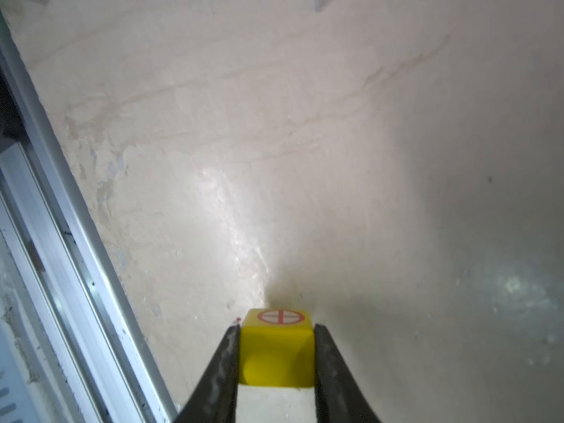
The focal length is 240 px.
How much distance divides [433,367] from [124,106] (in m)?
0.213

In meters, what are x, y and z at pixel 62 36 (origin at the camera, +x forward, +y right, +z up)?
(0.141, -0.134, 0.100)

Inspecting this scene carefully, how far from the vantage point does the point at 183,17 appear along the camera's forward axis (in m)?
0.129

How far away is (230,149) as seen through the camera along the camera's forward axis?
130 millimetres

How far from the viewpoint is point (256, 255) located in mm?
131

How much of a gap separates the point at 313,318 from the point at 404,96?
0.114 meters

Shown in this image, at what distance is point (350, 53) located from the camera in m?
0.118

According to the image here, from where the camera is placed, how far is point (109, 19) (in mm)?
135

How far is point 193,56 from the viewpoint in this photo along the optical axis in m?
0.129

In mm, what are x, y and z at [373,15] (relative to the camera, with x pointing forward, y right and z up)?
(115, 44, 89)

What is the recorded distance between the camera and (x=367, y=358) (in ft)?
0.414

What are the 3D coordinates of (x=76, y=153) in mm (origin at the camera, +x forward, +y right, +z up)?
(144, -127, 34)

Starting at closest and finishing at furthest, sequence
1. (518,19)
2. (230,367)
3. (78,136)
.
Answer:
(230,367), (518,19), (78,136)

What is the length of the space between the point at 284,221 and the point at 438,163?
0.258 feet

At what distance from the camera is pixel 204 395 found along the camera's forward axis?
0.063m

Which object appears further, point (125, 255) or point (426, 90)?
point (125, 255)

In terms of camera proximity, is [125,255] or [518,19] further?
[125,255]

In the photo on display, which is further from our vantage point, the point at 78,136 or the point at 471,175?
the point at 78,136

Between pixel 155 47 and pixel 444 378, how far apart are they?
22.4 centimetres

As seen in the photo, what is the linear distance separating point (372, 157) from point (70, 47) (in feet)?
0.614

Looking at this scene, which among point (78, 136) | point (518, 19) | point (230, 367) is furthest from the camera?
point (78, 136)

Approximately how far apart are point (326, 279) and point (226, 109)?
0.101 meters

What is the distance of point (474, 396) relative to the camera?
12.0 cm
